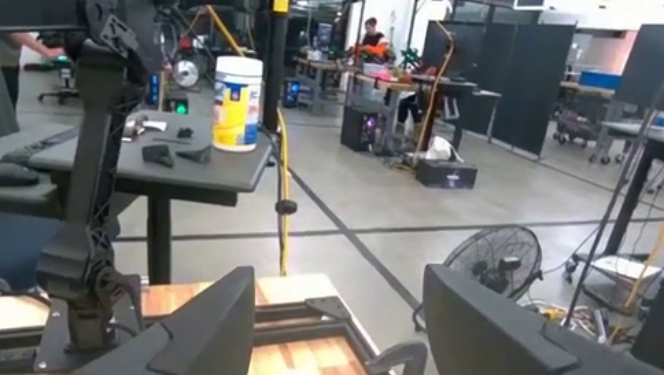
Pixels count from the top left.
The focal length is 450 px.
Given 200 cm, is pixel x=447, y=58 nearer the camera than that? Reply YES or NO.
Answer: NO
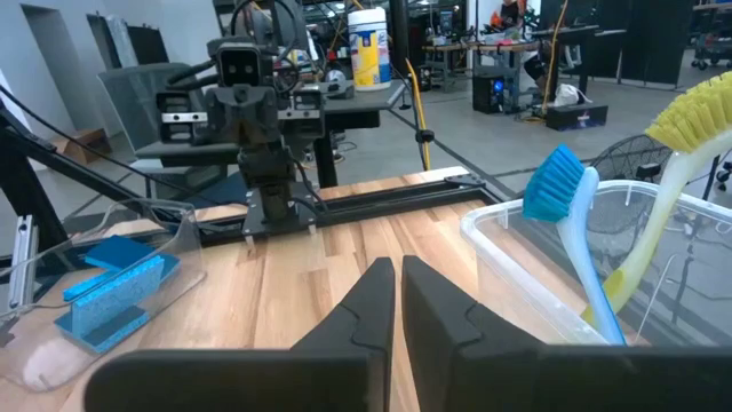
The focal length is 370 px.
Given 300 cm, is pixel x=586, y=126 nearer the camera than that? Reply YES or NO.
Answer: NO
